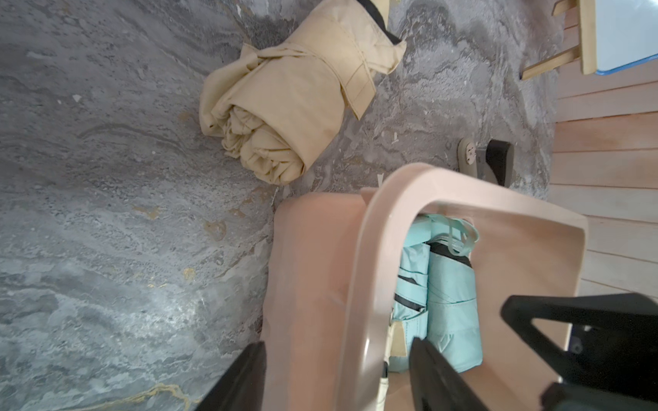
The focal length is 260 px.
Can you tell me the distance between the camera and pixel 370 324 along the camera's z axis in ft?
0.273

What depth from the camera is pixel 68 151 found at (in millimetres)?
146

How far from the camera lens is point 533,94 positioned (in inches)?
18.57

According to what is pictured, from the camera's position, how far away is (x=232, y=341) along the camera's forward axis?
208 millimetres

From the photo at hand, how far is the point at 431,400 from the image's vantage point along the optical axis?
75 mm

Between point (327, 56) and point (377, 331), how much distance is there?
0.155 meters

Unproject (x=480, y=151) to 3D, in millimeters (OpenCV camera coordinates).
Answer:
(202, -67, 335)

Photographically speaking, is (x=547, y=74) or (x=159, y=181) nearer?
(x=159, y=181)

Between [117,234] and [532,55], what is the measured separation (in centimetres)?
62.8

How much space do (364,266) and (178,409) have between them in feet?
0.660

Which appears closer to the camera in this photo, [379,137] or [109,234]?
[109,234]

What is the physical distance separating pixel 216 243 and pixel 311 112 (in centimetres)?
11.2

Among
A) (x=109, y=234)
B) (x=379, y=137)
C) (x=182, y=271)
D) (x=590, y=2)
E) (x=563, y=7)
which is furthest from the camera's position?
(x=563, y=7)

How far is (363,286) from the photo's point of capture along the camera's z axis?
8.4cm

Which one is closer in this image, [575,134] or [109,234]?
[109,234]

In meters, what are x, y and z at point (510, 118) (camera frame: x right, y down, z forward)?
(0.312, -0.139, 0.430)

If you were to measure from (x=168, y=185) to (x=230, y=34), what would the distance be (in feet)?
0.348

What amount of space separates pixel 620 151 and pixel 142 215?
0.800 metres

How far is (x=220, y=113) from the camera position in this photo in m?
0.152

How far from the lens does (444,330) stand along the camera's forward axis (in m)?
0.274

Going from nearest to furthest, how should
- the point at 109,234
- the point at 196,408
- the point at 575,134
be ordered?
the point at 196,408 → the point at 109,234 → the point at 575,134

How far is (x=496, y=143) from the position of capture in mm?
318

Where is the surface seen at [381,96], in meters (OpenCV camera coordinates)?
(0.055, -0.105, 0.264)
